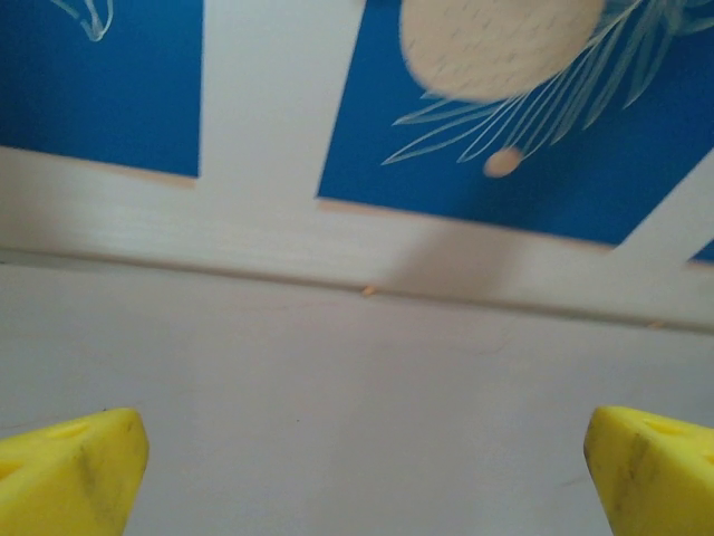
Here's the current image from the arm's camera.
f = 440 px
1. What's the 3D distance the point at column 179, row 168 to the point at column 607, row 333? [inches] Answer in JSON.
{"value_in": 25.0}
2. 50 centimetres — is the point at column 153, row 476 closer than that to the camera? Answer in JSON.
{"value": true}
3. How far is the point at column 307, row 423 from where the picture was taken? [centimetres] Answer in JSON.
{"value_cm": 44.3}
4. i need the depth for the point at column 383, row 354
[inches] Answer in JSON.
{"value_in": 20.7}
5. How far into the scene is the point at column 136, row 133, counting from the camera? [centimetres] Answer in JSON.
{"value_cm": 41.2}
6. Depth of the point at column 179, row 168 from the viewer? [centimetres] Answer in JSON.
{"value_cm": 44.3}
